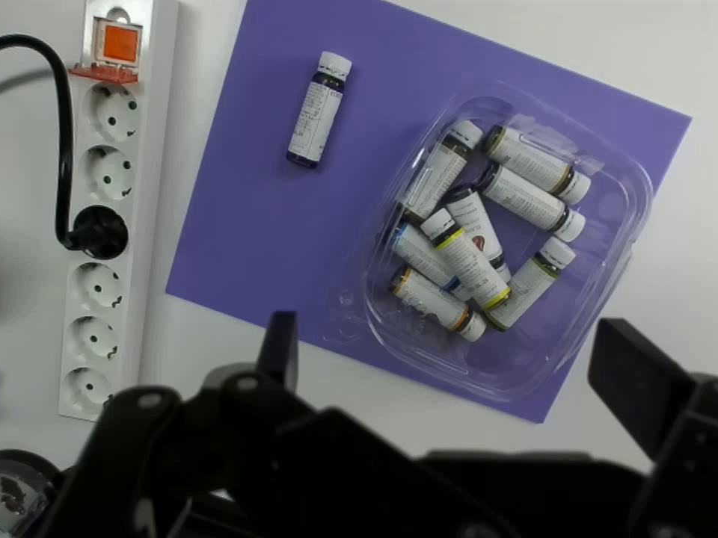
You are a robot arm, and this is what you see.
3D distance between the white power strip located at (114, 314) and the single bottle located at (317, 112): 0.21 m
3D distance between the point at (516, 289) and the purple mat located at (244, 223): 0.21 m
3D distance between the point at (551, 129) and the point at (670, 155): 0.09 m
3D distance between the point at (426, 169) and the point at (672, 69): 0.19 m
3D distance between the point at (686, 95) and the point at (502, 79): 0.13 m
camera range to the purple mat located at (244, 223): 0.42 m
depth to the single bottle located at (317, 112): 0.38 m
the white power strip located at (114, 314) z-depth: 0.41 m
